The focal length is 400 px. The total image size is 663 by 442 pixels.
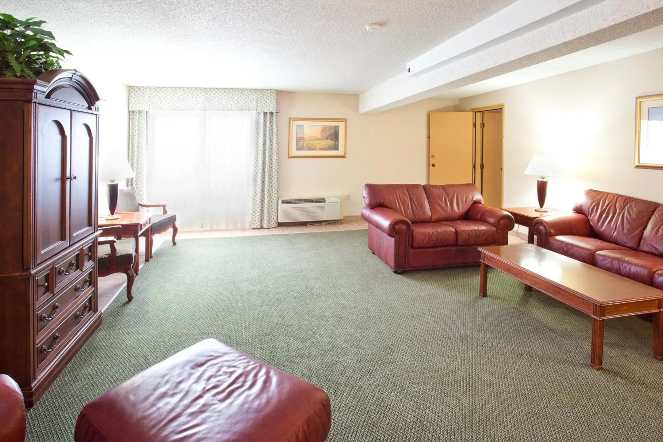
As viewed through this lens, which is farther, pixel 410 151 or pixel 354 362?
pixel 410 151

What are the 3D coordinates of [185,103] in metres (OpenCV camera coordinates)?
(-2.31, -1.85, 6.26)

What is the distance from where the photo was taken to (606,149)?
15.1 feet

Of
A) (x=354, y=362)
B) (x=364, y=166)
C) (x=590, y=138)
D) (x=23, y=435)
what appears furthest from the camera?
(x=364, y=166)

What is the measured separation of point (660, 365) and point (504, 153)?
4510mm

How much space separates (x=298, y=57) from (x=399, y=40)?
1.19m

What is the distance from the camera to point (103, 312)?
10.2 ft

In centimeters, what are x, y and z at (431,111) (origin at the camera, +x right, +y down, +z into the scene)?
(186, -206, 741)

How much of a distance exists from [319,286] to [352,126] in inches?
161

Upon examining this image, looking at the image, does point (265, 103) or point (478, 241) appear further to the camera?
point (265, 103)

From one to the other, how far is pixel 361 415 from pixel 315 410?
0.59 metres

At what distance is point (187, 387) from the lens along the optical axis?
1412mm

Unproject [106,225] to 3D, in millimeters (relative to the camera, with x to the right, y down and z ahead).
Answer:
(-2068, 38, 3635)

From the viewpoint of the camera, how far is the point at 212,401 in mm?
1344

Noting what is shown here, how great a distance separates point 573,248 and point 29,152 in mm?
4170

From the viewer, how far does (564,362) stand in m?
2.36

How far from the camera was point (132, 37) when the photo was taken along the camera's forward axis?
367 centimetres

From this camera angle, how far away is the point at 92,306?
2744 millimetres

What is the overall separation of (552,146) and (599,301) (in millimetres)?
3756

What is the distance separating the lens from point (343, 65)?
15.6 ft

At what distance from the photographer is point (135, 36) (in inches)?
144

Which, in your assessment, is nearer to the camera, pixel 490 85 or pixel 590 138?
pixel 590 138

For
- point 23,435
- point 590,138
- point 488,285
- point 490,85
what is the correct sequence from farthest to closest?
point 490,85, point 590,138, point 488,285, point 23,435
